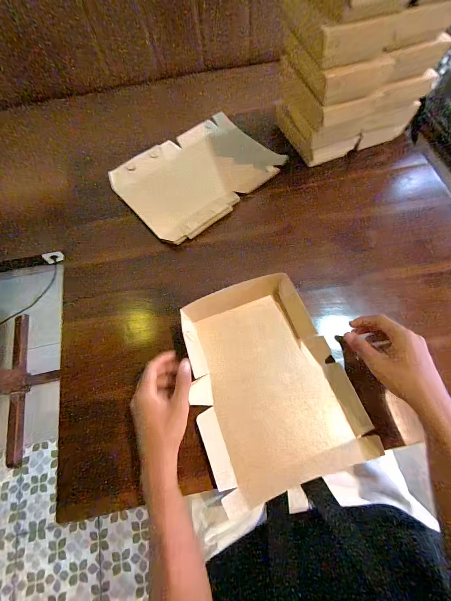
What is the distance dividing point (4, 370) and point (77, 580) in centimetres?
82.4

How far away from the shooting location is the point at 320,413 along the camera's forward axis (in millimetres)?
439

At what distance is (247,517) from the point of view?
400mm

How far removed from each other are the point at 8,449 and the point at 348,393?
4.318ft

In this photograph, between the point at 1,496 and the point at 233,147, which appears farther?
the point at 1,496

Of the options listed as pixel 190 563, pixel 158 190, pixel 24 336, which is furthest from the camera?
pixel 24 336

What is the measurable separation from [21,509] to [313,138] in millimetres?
1537

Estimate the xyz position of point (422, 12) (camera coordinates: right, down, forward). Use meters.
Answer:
(0.275, -0.402, 0.391)

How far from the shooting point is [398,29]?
0.41m

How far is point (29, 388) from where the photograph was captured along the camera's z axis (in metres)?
1.23

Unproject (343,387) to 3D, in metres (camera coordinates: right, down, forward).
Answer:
(0.180, 0.133, 0.425)

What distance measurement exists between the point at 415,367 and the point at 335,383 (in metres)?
0.12

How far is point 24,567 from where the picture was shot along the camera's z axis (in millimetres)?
996

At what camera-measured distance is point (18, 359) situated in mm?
1246

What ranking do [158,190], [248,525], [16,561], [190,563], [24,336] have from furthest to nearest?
[24,336] → [16,561] → [158,190] → [248,525] → [190,563]

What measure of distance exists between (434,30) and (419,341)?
18.23 inches

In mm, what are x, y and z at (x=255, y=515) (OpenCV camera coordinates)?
(43, 308, 401)

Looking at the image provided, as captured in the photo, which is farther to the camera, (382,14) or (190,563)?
(382,14)

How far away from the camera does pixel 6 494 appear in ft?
3.49

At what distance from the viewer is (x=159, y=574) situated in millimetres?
318

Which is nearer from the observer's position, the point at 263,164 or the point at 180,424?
the point at 180,424

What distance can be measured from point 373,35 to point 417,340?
46.3cm

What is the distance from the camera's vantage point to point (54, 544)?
1.00m
